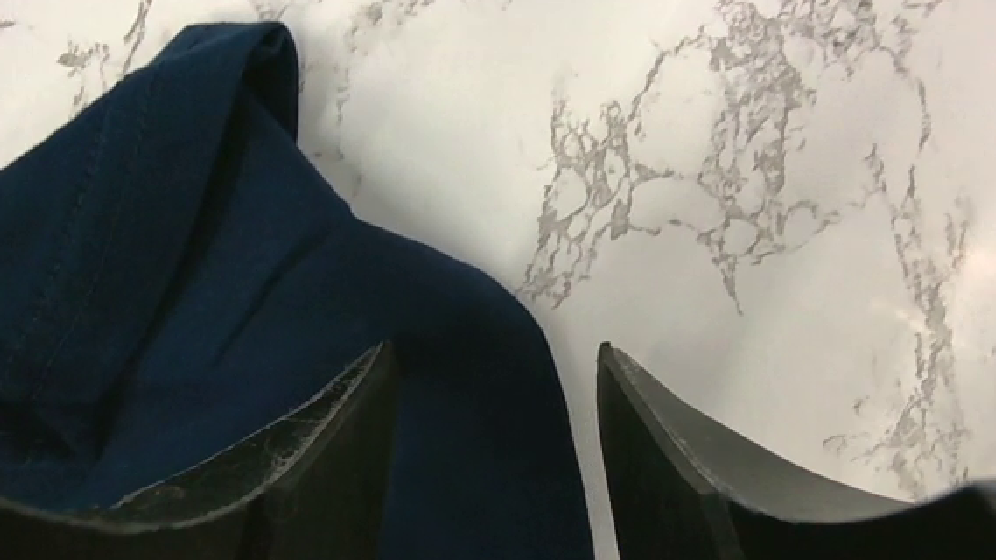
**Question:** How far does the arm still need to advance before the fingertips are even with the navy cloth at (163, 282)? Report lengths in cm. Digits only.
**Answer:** 1.2

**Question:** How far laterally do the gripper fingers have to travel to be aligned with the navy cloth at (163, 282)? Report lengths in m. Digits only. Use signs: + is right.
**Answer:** -0.071

